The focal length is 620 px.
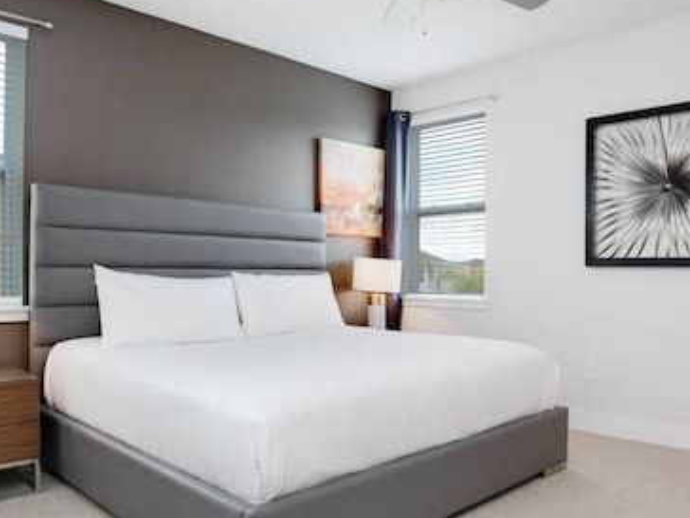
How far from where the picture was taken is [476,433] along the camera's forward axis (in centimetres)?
272

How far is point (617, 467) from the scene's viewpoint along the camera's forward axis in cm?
326

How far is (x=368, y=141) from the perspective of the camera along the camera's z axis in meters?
5.38

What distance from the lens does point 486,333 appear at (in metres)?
4.73

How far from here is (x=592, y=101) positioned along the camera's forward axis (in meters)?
4.13

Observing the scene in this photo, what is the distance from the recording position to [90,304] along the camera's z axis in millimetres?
3750

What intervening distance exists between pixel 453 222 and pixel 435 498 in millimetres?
2988

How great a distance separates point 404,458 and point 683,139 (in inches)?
107

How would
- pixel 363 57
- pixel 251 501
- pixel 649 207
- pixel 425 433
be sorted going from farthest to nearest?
pixel 363 57
pixel 649 207
pixel 425 433
pixel 251 501

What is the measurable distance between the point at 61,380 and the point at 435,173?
3.25 metres

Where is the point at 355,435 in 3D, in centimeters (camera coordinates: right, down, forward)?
(4, 63, 220)

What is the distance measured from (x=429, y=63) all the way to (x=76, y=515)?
375cm

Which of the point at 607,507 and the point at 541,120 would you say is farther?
the point at 541,120

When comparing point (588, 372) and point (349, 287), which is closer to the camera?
point (588, 372)

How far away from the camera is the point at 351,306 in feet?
17.2

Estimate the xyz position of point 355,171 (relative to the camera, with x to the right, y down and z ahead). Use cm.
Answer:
(10, -72, 520)

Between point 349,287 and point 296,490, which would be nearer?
point 296,490

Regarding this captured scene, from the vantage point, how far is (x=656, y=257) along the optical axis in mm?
3756

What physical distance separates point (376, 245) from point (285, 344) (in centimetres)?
214

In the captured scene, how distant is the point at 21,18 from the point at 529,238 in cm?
340

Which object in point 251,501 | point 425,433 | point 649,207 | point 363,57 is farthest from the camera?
point 363,57

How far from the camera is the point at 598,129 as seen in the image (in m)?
4.09

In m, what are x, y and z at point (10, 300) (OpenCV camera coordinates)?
(-1.80, 0.23, 3.61)
